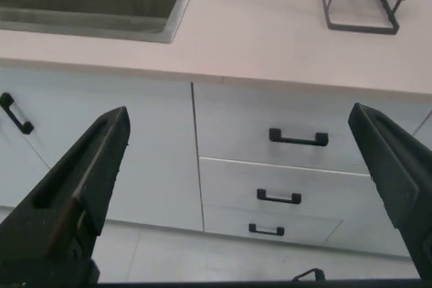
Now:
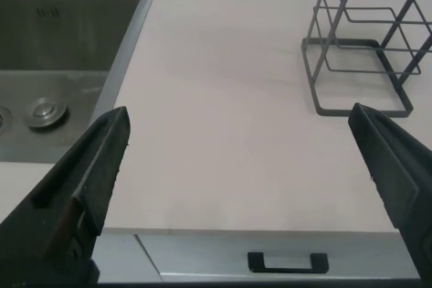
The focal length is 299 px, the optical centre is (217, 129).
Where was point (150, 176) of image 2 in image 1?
[209, 48]
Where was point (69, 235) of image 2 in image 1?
on the gripper
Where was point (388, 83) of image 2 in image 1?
[384, 14]
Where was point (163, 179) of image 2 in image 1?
[218, 50]
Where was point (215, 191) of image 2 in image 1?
[253, 58]
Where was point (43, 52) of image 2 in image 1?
out of view
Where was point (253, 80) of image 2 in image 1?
[283, 7]
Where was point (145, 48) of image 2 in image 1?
out of view
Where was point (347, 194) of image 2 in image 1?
[344, 67]
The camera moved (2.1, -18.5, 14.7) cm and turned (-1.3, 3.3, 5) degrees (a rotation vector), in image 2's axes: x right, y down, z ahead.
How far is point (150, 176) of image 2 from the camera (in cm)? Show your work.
Same point in image 1: (209, 48)
Lens distortion: small
Corrected for the turn = (209, 48) rotated by (1.3, -3.3, -5) degrees = (184, 42)
Parallax in y = 42 − 176 = -134 px
Pixels from centre = 42 − 129 = -87 px
Depth = (focal length × move down − pixels from centre × move ahead) / parallax = (299 × (-18.5) − (-87) × 14.7) / (-134) = (-5531.5 − (-1278.9)) / (-134) = -4252.6 / (-134) = 31.7 cm
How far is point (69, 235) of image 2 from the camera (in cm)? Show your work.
Same point in image 1: it moves with the camera, so can't triangulate
Depth by eye ≈ 7.6 cm
